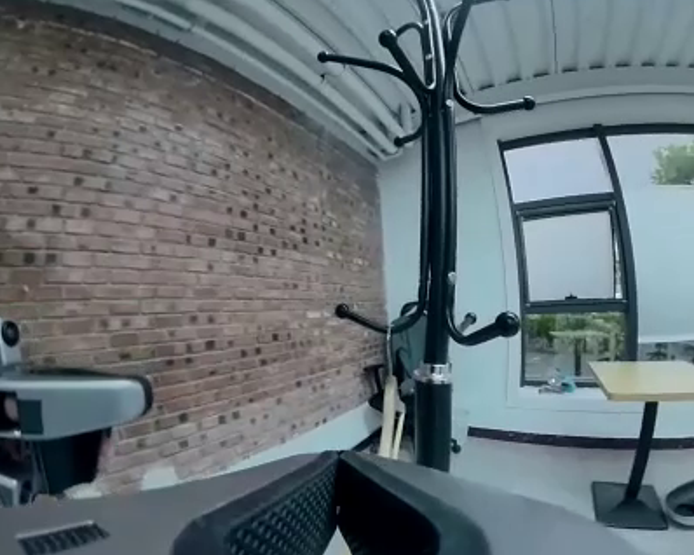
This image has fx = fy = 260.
Query: The coat rack at (x=435, y=215) or the spot at pixel (x=562, y=379), which one's closer? Reply in plain English.
Result: The coat rack at (x=435, y=215) is the nearer one.
Query: How far away does the spot at pixel (x=321, y=246) sit from the point where this was shot? Reply in plain English.
Result: Approximately 1.78 m.
Query: How far off is the spot at pixel (x=490, y=402) from whoever took this picture? Reply in plain English.
Result: About 1.85 m from the camera.
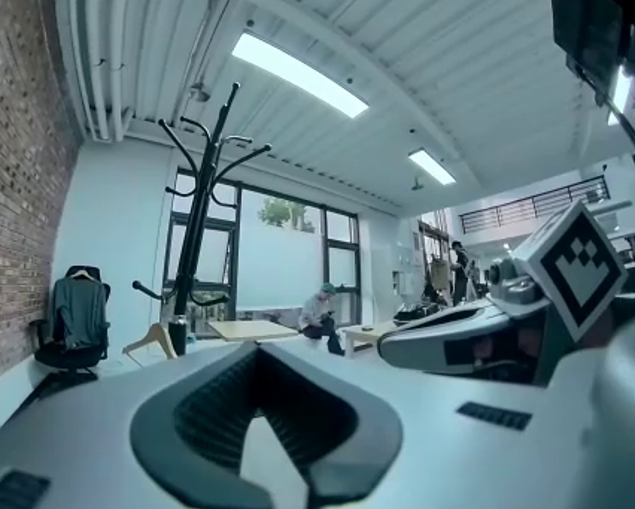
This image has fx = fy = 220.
Query: The spot at pixel (x=444, y=229) or the rack at (x=200, y=233), which one's closer? Reply in plain English.
Result: The rack at (x=200, y=233) is the nearer one.
Query: How far away does the spot at pixel (x=368, y=184) sit from the point where this was shot? Reply in plain English.
Result: Approximately 4.14 m.
Query: How far off is the spot at pixel (x=231, y=263) from whoever took this picture? Reply in plain English.
Result: About 2.87 m from the camera.
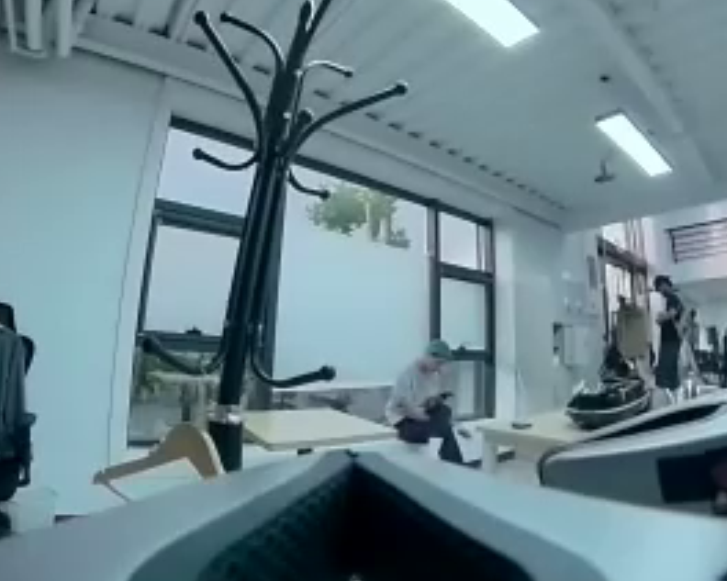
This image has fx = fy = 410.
Query: The spot at pixel (x=480, y=210) or the coat rack at (x=265, y=251), which one's closer? Reply in plain English.
Result: The coat rack at (x=265, y=251) is the nearer one.
Query: How far away does the spot at pixel (x=491, y=224) sit from the point where this was shot? Reply in plain English.
Result: Approximately 4.66 m.
Query: How far off is the spot at pixel (x=400, y=276) from whoever took this picture? Reply in plain English.
Result: About 3.79 m from the camera.
